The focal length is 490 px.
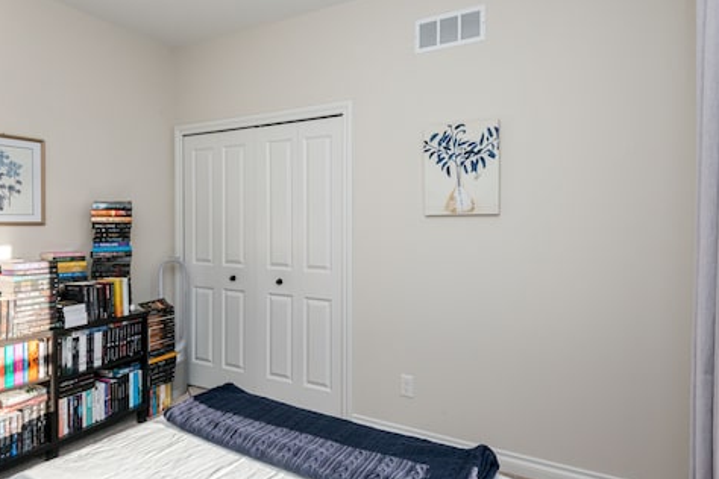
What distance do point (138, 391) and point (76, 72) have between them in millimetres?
2167

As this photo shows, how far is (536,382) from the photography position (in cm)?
265

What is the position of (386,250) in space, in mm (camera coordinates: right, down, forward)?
(159, 72, 3039)

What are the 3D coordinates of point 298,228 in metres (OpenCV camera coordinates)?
(-0.43, -0.08, 3.36)

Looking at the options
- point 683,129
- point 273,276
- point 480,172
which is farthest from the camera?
point 273,276

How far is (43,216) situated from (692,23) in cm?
364

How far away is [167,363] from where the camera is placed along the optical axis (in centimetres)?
338

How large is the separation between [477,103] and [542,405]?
5.49 feet

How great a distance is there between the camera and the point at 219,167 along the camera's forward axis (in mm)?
3675

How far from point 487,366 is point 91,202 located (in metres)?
2.77

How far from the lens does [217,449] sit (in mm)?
1651

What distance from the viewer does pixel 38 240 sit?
9.67 ft

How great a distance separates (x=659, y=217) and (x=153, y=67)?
3.49 metres

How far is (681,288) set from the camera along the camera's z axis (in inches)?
92.2

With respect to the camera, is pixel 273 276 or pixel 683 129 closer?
pixel 683 129

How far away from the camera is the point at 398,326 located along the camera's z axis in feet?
9.88

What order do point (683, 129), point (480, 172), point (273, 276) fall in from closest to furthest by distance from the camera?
point (683, 129) < point (480, 172) < point (273, 276)

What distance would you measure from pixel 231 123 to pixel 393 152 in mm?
1345

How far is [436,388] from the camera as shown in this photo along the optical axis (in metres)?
2.91

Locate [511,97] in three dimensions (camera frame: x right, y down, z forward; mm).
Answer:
(811, -758, 2682)

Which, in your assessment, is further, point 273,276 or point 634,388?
point 273,276

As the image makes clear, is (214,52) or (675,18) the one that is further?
(214,52)

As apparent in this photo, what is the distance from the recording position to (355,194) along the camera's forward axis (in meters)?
3.13
